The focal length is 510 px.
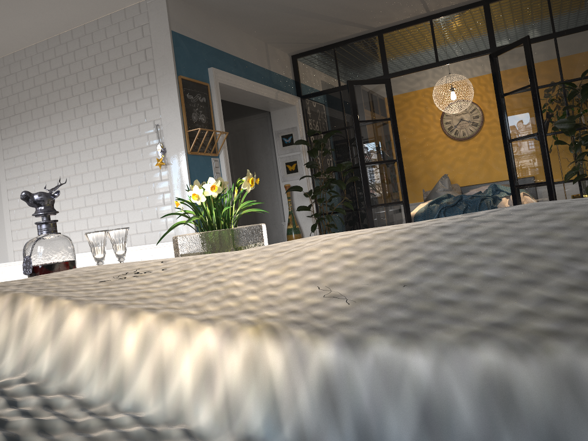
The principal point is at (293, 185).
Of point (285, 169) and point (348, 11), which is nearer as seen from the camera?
point (348, 11)

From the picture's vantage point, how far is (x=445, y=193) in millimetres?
8116

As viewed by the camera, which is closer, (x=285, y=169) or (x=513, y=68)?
(x=513, y=68)

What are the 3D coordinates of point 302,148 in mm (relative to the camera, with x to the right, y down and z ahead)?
(127, -533, 7249)

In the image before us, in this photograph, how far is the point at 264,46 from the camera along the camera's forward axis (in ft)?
22.0

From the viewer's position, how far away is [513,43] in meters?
5.89

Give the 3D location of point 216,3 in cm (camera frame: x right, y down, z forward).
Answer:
(-82, -191, 534)

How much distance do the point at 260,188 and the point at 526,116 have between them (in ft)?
12.9

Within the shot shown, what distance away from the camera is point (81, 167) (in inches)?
213

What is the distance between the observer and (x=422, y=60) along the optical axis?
21.7 ft

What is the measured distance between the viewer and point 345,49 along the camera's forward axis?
7.08 meters

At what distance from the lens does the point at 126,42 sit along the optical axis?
5131mm

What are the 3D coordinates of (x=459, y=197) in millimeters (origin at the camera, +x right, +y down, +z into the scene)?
(2306, 168, 7073)

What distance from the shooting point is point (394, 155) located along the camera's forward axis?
6718mm

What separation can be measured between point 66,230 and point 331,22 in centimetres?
396

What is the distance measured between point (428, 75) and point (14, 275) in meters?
7.24

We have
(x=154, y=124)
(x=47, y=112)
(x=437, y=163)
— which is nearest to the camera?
(x=154, y=124)

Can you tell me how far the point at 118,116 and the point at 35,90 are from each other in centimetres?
129

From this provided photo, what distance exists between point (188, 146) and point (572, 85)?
4104 mm

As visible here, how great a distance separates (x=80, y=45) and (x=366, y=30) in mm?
3593

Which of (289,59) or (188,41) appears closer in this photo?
(188,41)

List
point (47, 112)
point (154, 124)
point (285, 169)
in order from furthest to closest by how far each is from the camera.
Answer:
1. point (285, 169)
2. point (47, 112)
3. point (154, 124)

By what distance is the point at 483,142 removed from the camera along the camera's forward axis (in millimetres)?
8806
